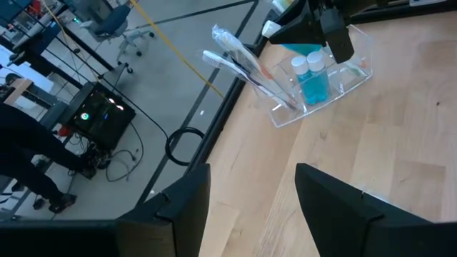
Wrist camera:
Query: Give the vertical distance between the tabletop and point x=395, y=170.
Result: Approx. 0.0 cm.
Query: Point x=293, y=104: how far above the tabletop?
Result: Approx. 2.6 cm.
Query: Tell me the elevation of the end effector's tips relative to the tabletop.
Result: Approx. 24.3 cm.
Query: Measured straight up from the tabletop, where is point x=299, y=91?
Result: Approx. 4.7 cm.
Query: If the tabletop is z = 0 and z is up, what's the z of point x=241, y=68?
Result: Approx. 11.7 cm.
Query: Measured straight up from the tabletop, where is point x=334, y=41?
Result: Approx. 15.2 cm.
